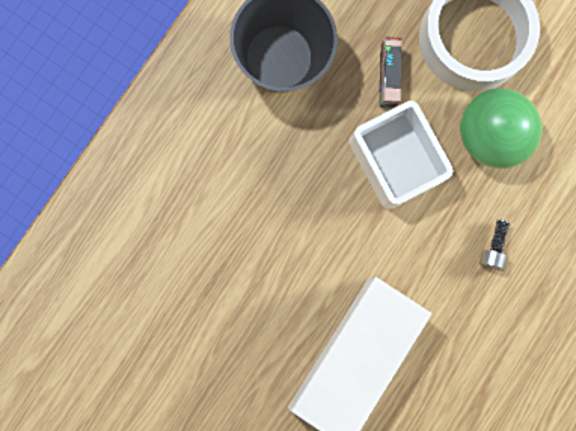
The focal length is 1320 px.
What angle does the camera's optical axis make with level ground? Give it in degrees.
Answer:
84
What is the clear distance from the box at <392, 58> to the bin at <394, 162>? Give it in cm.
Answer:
0.4
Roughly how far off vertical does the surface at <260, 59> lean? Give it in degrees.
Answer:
90
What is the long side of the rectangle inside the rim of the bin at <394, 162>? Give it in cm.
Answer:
6.1
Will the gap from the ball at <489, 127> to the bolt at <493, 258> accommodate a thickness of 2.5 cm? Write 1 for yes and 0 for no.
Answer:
1
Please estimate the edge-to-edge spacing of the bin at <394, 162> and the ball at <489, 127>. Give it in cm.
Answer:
2.1
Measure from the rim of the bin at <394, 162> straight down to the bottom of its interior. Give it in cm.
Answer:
4.3
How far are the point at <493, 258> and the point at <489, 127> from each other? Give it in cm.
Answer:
11.1
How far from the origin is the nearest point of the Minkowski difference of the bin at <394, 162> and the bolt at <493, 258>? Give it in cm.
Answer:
5.4
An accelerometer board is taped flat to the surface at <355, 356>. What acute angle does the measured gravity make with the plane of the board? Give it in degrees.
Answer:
90
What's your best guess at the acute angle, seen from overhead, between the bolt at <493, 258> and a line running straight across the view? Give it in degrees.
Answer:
74
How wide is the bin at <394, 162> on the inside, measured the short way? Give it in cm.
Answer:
4.9
